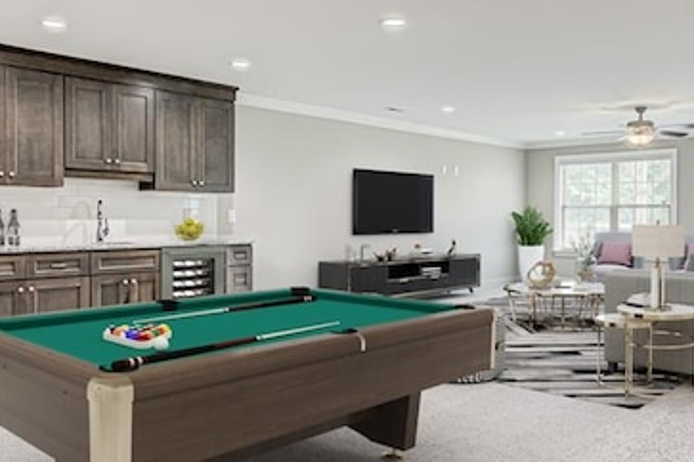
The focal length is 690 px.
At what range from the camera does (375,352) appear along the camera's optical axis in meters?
2.51

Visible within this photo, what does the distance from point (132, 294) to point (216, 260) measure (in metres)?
0.85

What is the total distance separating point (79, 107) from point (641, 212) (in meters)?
7.99

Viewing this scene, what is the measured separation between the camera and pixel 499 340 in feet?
15.7

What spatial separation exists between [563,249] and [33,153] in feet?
26.7

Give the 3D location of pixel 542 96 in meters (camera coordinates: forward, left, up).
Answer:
(6.96, -2.01, 1.39)

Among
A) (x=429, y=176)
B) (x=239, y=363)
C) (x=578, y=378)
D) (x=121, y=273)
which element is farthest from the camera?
(x=429, y=176)

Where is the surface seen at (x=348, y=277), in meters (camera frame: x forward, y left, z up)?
(7.60, -0.03, -0.51)

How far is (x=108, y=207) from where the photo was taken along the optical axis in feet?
20.3

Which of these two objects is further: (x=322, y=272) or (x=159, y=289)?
(x=322, y=272)

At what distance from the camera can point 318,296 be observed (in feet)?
12.9

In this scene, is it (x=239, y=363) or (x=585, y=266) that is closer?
(x=239, y=363)

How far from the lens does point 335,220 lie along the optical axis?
817 centimetres

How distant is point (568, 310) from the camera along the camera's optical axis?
24.5ft

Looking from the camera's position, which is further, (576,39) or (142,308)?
(576,39)

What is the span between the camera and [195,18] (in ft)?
14.7

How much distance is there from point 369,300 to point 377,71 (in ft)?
9.69

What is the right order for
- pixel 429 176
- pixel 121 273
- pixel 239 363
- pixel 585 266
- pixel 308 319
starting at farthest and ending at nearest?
pixel 429 176 → pixel 585 266 → pixel 121 273 → pixel 308 319 → pixel 239 363

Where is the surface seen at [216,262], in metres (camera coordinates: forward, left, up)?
(6.26, 1.15, -0.28)

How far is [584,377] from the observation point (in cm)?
476

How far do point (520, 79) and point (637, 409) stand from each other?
3262 mm

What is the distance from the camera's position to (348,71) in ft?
19.7

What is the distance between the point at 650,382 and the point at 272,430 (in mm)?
3355
